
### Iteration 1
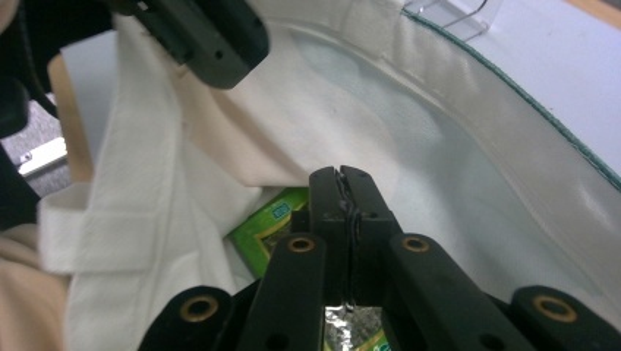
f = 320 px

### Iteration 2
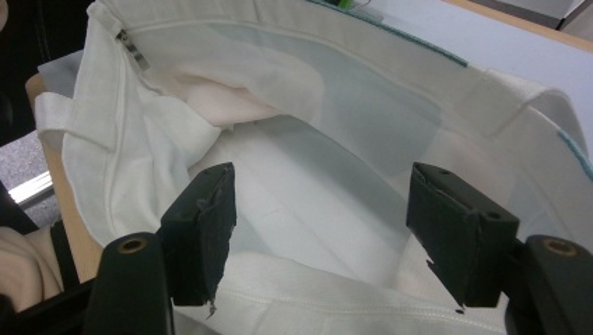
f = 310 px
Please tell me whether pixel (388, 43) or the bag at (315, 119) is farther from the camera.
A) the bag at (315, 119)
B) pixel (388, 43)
A
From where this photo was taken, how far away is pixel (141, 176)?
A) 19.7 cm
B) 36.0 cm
A
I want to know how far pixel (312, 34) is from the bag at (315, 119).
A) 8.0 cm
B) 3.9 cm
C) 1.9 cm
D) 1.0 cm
A
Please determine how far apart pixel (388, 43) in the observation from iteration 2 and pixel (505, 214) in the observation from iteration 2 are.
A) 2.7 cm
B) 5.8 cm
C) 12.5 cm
C
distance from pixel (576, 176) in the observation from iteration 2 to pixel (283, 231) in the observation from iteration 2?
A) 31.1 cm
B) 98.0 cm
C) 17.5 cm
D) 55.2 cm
C
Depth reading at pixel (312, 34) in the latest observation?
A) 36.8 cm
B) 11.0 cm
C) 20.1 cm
C
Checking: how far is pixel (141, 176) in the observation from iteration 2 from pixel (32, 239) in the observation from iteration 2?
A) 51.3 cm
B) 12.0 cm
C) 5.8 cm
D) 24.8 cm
D
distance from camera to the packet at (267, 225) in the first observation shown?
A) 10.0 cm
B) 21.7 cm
B
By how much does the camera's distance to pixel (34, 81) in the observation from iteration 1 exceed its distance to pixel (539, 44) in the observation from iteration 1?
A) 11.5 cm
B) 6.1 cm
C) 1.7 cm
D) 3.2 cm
B
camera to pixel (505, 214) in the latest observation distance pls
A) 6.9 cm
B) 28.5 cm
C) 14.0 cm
A
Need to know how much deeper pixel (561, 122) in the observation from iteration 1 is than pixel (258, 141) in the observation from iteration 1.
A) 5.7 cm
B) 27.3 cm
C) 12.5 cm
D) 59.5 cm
A
